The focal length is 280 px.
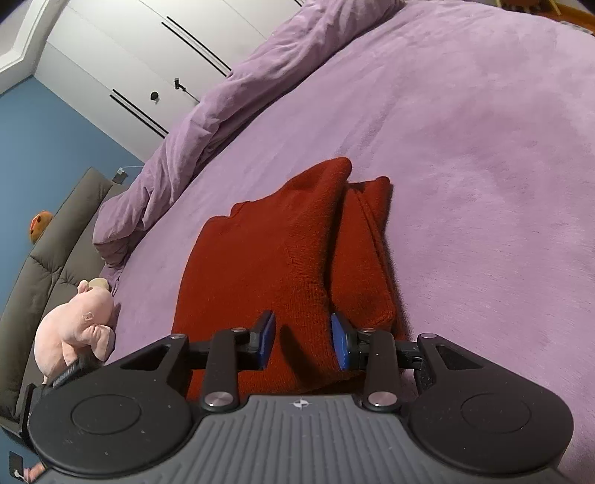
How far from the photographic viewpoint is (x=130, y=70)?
60.47 inches

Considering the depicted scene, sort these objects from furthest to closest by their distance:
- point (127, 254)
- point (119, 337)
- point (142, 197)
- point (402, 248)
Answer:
point (127, 254)
point (142, 197)
point (119, 337)
point (402, 248)

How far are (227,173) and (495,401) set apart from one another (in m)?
0.65

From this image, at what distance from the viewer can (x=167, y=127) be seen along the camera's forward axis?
1.98 m

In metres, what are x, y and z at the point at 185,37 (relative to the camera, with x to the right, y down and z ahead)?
(-0.853, -1.570, 1.443)

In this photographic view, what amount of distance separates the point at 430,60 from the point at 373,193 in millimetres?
260

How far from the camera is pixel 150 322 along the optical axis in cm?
50.2

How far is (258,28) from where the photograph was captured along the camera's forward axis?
1.47 meters

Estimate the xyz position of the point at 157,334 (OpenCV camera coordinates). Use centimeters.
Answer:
(-26.7, 15.4, 44.7)

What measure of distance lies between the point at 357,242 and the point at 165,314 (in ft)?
1.38

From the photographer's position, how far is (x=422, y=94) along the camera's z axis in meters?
0.27

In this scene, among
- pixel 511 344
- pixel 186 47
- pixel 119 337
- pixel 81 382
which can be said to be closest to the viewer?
pixel 81 382

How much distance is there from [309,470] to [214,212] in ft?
1.80

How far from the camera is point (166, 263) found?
0.61 metres

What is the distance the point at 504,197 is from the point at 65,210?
1870 mm

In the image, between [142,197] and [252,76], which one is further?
[142,197]

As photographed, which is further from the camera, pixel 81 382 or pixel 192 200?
pixel 192 200

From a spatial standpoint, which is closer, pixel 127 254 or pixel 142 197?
pixel 142 197

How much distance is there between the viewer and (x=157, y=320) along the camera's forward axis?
47.7 cm

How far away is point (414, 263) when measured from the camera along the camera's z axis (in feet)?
0.59

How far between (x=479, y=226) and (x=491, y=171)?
5.1cm

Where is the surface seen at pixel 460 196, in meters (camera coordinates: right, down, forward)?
(0.118, -0.041, 0.178)

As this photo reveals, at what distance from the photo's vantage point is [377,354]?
0.08m
